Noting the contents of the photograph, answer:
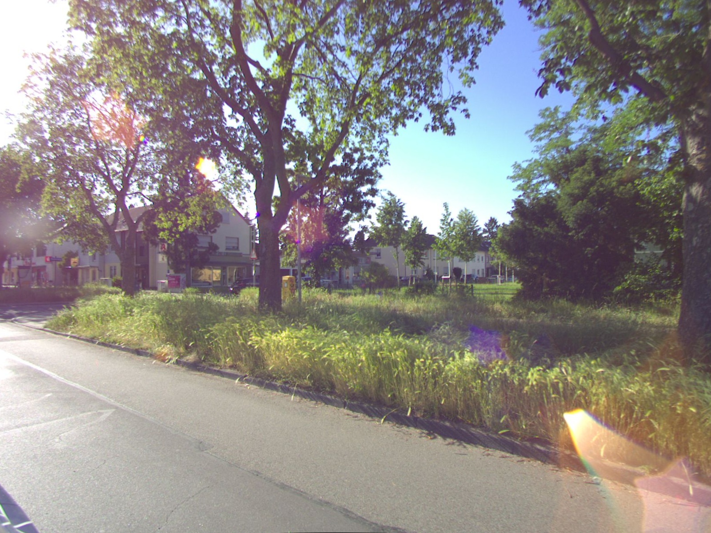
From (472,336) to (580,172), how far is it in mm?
12351

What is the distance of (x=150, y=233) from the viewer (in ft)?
123

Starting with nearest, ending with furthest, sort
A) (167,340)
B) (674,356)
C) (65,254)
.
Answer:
(674,356) < (167,340) < (65,254)

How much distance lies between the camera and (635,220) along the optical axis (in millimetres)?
13663

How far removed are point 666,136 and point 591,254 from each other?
31.7ft

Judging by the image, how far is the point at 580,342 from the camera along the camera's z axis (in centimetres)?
638

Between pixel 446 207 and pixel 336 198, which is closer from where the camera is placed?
pixel 336 198

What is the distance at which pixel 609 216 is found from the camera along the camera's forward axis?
14265 millimetres

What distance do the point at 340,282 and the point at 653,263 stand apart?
153 ft

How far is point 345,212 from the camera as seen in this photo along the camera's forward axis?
2176 centimetres

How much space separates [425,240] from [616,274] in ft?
76.6

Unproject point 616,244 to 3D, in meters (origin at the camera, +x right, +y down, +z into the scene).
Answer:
(8.47, -0.69, 14.79)

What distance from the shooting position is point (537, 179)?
29.6 m

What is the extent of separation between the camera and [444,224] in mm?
24983

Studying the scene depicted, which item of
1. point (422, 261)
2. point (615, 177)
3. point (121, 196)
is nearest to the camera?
point (615, 177)

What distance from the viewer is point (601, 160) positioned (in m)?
15.8

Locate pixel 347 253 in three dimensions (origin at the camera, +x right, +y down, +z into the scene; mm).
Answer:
(-432, -678, 23851)

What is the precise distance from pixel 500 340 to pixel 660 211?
9605 mm

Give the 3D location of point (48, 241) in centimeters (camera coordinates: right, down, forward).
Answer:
(-2284, -183, 3211)

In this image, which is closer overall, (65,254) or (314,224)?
(314,224)

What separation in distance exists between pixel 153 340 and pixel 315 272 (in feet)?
44.2

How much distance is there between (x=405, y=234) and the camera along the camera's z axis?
32.5m

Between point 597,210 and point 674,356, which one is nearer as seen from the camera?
point 674,356
